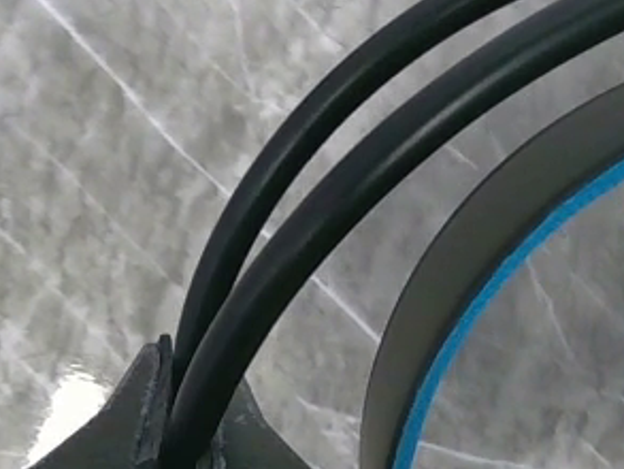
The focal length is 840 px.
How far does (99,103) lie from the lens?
1.088ft

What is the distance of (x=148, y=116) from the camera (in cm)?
33.3

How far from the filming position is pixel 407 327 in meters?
0.127

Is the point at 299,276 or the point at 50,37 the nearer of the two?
the point at 299,276

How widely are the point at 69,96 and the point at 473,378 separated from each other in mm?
196

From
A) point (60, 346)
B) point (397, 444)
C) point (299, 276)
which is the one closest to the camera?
point (299, 276)

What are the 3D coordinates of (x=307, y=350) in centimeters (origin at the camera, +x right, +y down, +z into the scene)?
(-0.2, 4.6, 32.7)

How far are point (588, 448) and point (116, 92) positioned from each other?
235 millimetres

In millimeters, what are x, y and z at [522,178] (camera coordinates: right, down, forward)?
(30, -8, 123)

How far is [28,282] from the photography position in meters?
0.319

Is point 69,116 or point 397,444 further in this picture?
point 69,116

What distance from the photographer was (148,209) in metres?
0.328

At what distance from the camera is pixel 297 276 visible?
0.093 metres

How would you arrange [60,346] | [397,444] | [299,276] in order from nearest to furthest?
[299,276], [397,444], [60,346]

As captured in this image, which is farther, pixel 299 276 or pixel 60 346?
pixel 60 346

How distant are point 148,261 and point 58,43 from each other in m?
0.096

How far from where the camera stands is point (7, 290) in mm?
318

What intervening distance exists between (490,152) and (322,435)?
0.132 m

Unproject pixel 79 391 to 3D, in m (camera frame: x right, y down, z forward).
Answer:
(-0.090, 0.061, 0.316)

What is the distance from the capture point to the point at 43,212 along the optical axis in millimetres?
323

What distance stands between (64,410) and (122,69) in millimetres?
138

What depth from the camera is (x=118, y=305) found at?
0.322 metres

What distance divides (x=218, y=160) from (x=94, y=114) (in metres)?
0.053
